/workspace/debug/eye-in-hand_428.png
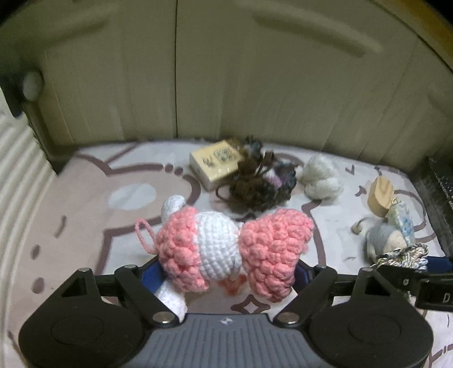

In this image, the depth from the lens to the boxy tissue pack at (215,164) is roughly 25.8cm.
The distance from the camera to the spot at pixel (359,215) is 24.9cm.
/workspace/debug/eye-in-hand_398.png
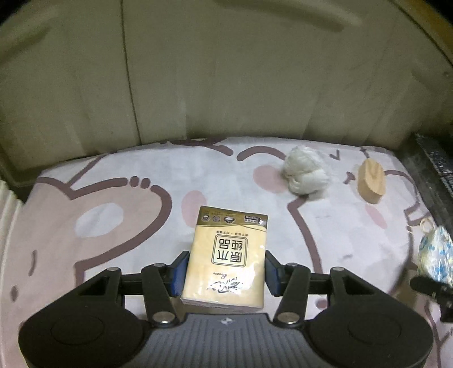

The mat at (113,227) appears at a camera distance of 18.7cm.
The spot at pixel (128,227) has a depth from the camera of 18.9cm.
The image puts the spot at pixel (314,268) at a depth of 18.7cm.
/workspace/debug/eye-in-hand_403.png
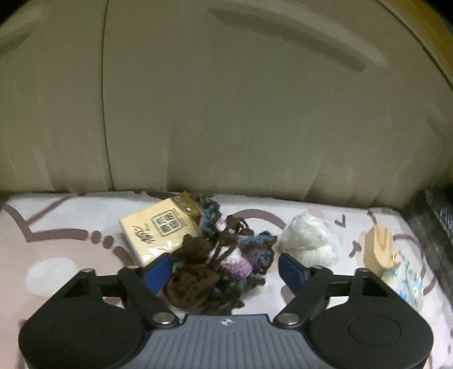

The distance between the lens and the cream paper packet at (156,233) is 17.0cm.
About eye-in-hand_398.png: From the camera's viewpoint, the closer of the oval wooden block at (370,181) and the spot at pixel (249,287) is the spot at pixel (249,287).
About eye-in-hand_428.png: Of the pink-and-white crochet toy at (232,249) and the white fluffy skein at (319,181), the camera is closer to the pink-and-white crochet toy.
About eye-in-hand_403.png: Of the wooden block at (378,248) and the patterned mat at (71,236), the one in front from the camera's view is the patterned mat.
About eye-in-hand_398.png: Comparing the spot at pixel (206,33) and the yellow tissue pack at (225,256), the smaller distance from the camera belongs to the yellow tissue pack at (225,256).
